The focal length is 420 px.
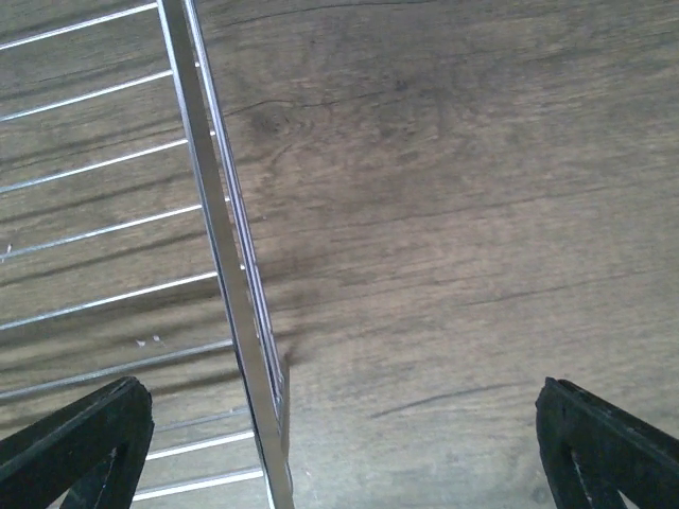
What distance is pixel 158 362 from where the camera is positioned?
20.7cm

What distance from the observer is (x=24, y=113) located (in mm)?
209

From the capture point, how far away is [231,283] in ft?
0.289

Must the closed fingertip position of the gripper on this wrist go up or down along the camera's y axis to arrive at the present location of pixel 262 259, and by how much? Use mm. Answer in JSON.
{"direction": "up", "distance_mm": 32}

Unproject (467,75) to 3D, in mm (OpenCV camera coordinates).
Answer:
(62, -85, 196)

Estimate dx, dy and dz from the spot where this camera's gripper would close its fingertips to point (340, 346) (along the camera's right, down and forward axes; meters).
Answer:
(0.000, 0.010, 0.107)

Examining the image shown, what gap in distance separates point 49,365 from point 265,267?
12.4cm

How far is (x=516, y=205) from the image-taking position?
0.196m

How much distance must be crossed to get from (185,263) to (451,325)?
0.134 metres

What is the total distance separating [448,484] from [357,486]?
44 millimetres

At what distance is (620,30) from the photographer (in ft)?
0.629

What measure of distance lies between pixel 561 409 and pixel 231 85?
19.2 cm

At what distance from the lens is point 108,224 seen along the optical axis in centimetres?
20.7

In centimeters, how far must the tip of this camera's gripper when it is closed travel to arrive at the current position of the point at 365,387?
11.1

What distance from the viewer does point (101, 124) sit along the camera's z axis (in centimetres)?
20.7

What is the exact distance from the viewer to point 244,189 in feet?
0.667

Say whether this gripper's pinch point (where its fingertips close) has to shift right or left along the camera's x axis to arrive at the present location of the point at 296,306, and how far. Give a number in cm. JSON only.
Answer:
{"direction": "left", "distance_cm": 2.2}

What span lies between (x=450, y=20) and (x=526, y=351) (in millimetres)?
162

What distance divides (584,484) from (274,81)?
19.5 cm

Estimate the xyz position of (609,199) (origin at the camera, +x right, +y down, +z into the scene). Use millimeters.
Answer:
(128, -26, 193)

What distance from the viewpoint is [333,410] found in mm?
202

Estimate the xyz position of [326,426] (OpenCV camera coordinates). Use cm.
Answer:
(-0.6, 8.5, 20.3)
